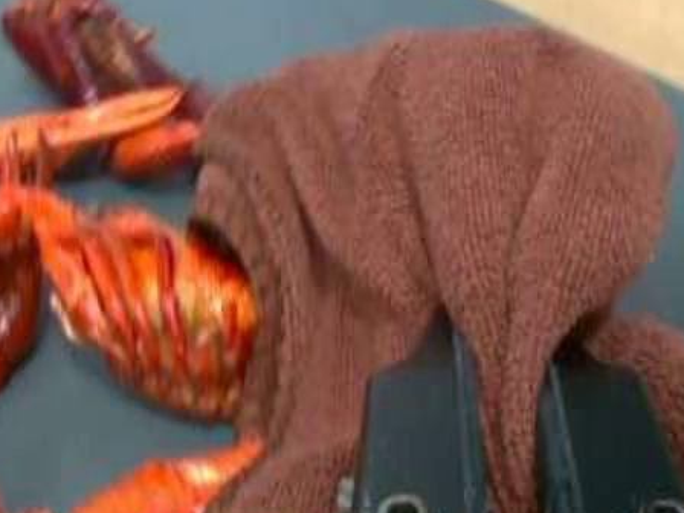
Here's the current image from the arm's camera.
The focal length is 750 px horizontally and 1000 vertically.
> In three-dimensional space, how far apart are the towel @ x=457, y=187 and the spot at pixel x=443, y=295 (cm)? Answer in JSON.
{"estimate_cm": 1.9}
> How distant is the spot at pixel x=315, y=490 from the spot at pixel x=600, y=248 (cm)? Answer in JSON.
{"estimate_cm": 5.7}
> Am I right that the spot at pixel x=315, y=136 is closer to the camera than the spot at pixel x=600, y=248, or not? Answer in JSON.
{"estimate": false}
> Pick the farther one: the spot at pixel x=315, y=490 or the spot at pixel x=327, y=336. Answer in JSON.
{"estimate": "spot at pixel x=327, y=336"}
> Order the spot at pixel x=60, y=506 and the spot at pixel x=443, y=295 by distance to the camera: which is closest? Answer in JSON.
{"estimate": "spot at pixel x=443, y=295"}
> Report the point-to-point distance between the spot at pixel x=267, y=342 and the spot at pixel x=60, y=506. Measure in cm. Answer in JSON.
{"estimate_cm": 4.8}
